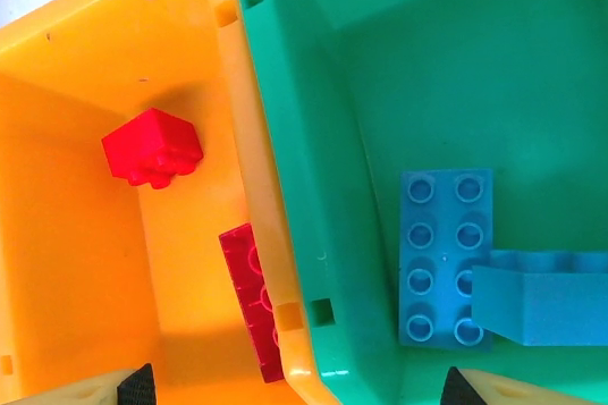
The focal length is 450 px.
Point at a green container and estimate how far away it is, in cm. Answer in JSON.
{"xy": [504, 59], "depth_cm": 17.1}
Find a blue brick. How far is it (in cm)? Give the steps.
Position in the image: (446, 225)
Edges: (444, 347), (447, 170)
Size in pixels = √((447 - 444)² + (347 - 170)²) = 177 px
Actual size ≈ 6.2 cm
Depth = focal length × actual size / size in pixels = 450 × 6.2 / 177 = 15.8 cm
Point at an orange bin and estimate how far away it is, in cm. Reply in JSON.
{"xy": [101, 275], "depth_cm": 20.1}
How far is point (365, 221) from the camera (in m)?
0.159
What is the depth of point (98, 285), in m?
0.198
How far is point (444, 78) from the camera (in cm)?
17.9
